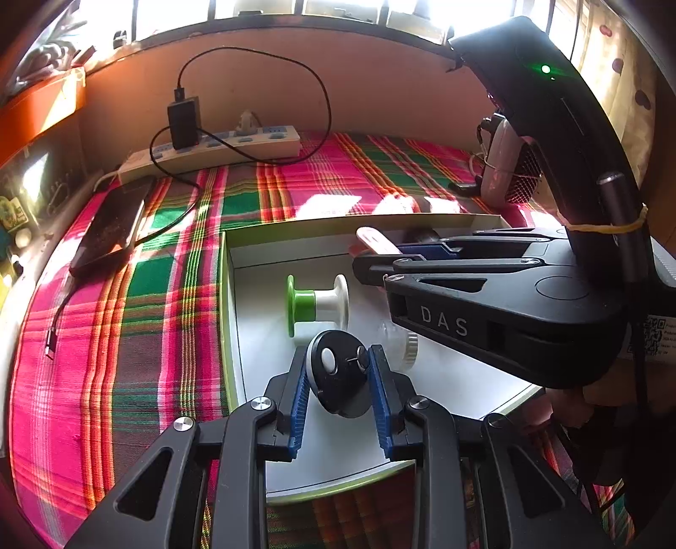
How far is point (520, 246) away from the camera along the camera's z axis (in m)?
0.104

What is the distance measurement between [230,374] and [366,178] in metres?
0.264

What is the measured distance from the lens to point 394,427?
0.226ft

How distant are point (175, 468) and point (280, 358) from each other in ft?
0.307

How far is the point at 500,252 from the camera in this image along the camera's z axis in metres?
0.118

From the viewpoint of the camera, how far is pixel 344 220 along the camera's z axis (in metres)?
0.170

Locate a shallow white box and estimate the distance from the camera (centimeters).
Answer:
(253, 254), 16.7 centimeters

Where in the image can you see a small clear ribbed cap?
(402, 346)

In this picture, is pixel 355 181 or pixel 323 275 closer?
pixel 323 275

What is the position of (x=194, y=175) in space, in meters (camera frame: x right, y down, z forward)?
(-0.175, -0.136, 0.263)

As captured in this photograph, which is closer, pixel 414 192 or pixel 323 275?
pixel 323 275

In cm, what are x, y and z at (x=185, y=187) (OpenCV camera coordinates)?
(-17.5, -11.4, 24.6)

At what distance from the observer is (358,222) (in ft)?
0.572

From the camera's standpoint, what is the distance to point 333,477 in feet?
0.329

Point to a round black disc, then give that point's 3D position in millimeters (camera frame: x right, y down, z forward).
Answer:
(342, 380), at (2, 39, 105)

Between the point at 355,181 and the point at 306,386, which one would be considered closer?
the point at 306,386

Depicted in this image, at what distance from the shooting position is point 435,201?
27.3cm

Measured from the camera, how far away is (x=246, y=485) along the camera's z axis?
0.044 meters

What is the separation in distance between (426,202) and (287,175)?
157 mm

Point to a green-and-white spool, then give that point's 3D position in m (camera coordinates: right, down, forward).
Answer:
(316, 302), at (-0.011, 0.008, 0.131)

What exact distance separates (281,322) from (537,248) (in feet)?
0.460
